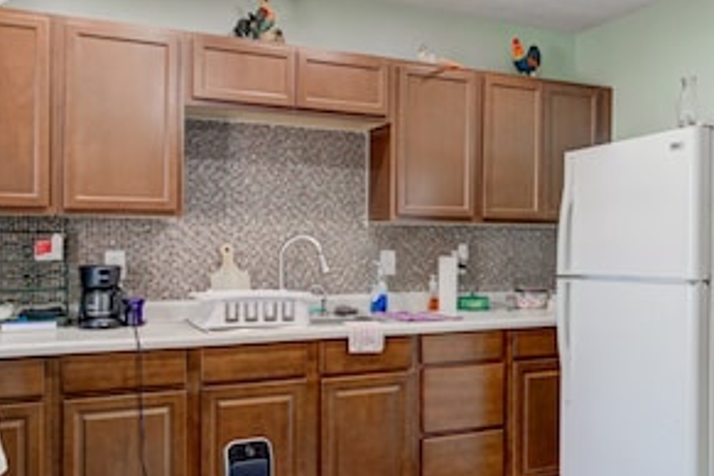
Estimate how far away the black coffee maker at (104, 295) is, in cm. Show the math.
Endpoints: (101, 263), (101, 328)
True size ≈ 25.7 cm
Apparent size = 328 - 263 = 65 px
Focal length ≈ 800 px
Depth = focal length · true size / apparent size = 800 · 25.7 / 65 = 316.3 cm
